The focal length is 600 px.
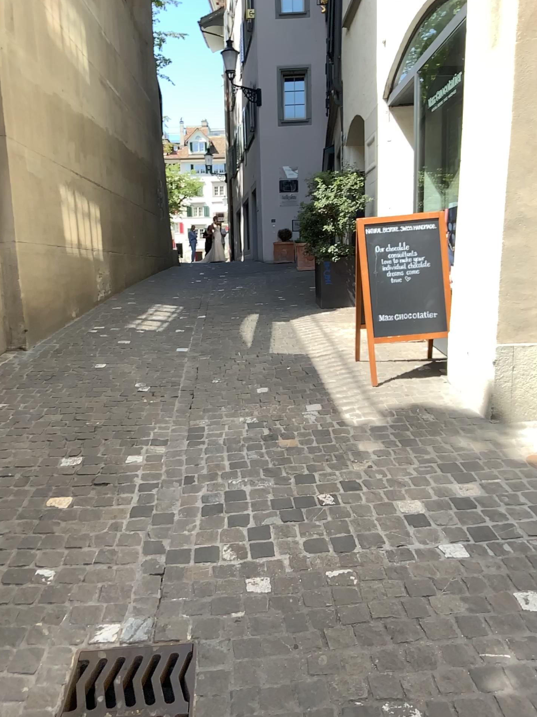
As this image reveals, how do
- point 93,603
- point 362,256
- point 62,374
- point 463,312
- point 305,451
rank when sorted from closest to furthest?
point 93,603
point 305,451
point 463,312
point 362,256
point 62,374

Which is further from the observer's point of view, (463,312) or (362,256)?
(362,256)

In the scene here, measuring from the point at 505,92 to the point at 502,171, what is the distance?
1.37 ft

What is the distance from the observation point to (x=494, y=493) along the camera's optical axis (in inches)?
109

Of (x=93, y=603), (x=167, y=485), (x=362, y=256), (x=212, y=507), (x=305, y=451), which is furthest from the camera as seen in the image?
(x=362, y=256)

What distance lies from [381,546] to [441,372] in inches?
92.8

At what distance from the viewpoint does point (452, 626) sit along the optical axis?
77.7 inches

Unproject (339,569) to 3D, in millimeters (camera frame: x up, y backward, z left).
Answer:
(-797, -2286, -268)

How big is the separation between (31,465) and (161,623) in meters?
1.48

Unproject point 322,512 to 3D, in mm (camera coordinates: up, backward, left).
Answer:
(-683, -2673, -239)

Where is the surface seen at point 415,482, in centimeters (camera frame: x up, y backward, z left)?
(-59, -290, -71)

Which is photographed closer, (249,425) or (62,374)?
(249,425)

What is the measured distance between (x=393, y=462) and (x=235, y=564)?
112 centimetres

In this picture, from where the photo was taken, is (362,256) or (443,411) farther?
(362,256)

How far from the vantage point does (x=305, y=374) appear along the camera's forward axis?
465 centimetres

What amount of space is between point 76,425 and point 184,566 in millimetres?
1662

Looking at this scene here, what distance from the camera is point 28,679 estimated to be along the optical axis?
5.97 feet

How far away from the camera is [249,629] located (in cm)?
201

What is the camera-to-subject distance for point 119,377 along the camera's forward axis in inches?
185

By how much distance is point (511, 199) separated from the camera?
3.39 m

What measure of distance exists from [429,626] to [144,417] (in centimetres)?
235

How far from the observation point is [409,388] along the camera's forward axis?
165 inches

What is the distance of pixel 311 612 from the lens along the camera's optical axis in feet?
6.80
